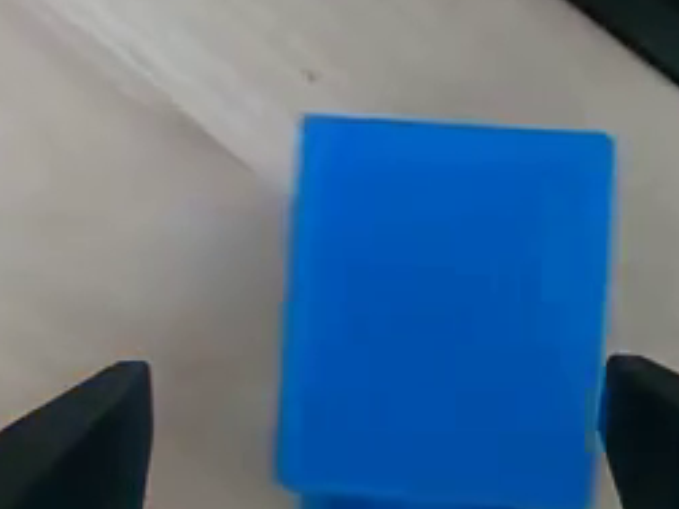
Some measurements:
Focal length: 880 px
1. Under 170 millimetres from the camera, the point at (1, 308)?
Yes
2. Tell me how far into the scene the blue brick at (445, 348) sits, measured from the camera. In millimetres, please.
88 millimetres
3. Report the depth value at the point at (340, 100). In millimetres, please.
121 millimetres
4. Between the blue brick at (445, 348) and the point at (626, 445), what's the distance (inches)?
1.1 inches
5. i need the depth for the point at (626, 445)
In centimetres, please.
10.2 centimetres
